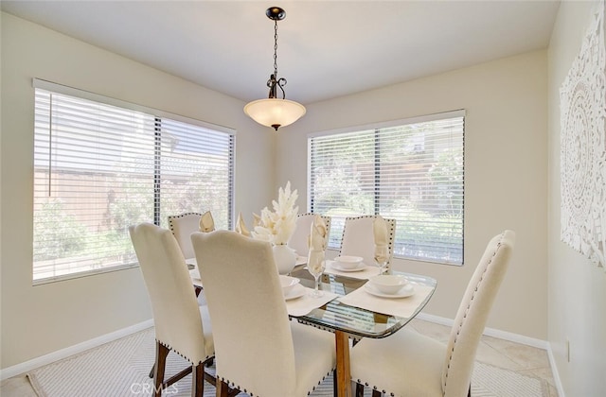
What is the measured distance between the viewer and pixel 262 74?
3004 mm

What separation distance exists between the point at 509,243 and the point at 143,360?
8.50 ft

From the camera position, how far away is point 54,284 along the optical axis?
2277mm

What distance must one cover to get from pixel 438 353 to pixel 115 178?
286 centimetres

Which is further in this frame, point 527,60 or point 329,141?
point 329,141

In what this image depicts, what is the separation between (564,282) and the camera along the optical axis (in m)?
1.80

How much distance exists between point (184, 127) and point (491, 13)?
2952 mm

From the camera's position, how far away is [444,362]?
1217 millimetres

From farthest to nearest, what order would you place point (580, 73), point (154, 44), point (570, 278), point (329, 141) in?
point (329, 141), point (154, 44), point (570, 278), point (580, 73)

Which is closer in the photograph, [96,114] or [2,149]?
[2,149]

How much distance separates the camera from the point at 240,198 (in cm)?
381

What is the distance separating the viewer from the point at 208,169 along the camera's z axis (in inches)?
137

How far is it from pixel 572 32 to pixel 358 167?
223 cm

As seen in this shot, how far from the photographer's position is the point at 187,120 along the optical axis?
3.22 meters

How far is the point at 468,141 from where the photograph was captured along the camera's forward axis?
2846 mm

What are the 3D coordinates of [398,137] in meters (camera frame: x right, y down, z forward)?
(1.08, -0.69, 3.29)

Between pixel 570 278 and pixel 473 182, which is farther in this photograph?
pixel 473 182

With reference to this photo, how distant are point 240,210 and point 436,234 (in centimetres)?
236

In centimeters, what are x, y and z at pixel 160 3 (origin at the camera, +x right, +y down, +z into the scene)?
(-95, -130, 192)

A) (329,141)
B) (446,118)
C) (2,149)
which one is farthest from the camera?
(329,141)

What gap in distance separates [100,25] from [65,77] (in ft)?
1.73

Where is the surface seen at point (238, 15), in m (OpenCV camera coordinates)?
(-0.46, -1.29, 2.04)

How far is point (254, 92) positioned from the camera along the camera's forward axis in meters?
3.52
